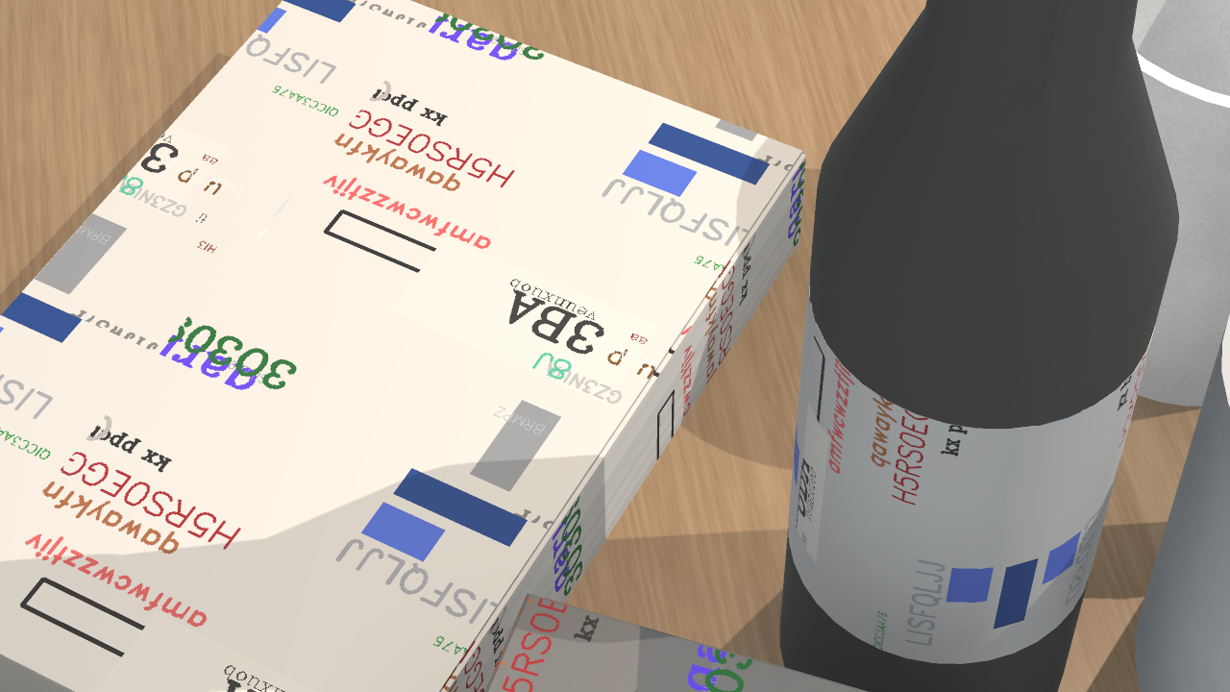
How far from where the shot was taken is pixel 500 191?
0.554 metres

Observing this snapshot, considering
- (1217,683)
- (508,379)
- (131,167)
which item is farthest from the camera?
(131,167)

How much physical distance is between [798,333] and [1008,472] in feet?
0.506

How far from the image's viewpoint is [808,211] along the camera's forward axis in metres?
0.592

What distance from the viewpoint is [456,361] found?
524 mm

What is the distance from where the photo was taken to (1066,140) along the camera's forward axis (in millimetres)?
372

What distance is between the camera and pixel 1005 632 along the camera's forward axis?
461 millimetres

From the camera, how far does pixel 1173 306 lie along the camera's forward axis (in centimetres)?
52.3

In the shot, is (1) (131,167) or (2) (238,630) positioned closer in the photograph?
(2) (238,630)

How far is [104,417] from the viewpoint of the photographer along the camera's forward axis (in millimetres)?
515

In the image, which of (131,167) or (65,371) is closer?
(65,371)

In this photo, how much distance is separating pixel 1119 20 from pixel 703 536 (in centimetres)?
20.2

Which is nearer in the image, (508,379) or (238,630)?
(238,630)

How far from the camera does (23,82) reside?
621 millimetres

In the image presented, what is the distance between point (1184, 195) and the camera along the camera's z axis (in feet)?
1.612

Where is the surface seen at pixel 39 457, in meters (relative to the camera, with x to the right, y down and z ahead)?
(-0.119, 0.023, 0.509)

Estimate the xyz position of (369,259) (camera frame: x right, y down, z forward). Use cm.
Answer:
(-5.4, -1.9, 54.2)

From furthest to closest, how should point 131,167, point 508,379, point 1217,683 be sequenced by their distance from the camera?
point 131,167 > point 508,379 > point 1217,683

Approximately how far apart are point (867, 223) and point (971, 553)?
0.075 meters

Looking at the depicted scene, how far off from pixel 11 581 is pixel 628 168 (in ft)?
0.545

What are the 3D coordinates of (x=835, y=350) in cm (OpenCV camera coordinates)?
(3.7, 0.1, 41.7)

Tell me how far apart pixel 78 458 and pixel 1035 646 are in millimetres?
198

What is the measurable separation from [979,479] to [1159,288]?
0.045m
